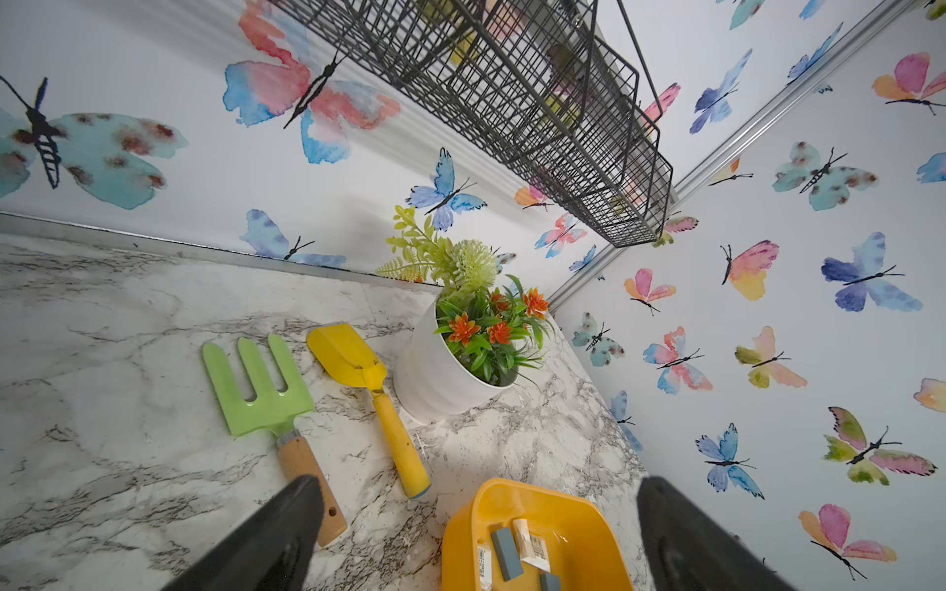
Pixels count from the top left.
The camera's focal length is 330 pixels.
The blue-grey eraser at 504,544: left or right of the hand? right
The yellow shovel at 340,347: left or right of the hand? left
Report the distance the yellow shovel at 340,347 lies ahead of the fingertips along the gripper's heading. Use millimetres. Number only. 241
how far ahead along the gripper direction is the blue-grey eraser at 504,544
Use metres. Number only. 0.15
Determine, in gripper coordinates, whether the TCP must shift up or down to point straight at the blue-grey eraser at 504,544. down
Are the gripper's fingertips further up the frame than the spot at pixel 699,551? yes
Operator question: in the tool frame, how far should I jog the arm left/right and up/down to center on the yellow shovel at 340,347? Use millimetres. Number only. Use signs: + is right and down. [-151, 120]
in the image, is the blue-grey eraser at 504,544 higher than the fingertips no
